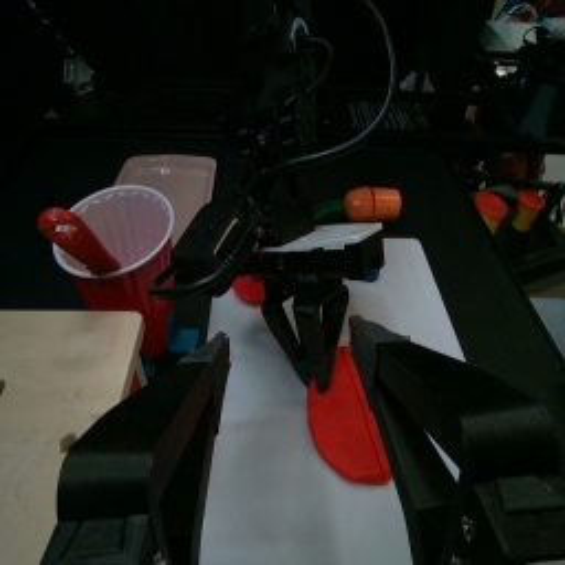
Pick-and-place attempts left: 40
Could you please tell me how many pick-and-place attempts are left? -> There are 40 attempts left.
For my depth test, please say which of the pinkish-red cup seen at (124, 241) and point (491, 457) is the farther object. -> pinkish-red cup seen at (124, 241)
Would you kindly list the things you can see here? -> There are black robot grippers, a flat red object, a white sheet or board, a red cup with a red-handled item in it, a pale wooden surface, a pinkish tray and an orange object.
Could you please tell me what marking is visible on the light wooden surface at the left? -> Dark round spots
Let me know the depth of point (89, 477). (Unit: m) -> 0.070
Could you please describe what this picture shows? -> A black robotic gripper is reaching toward a flat red object on a white surface, with another black robot arm above it and various items on the dark table around them.
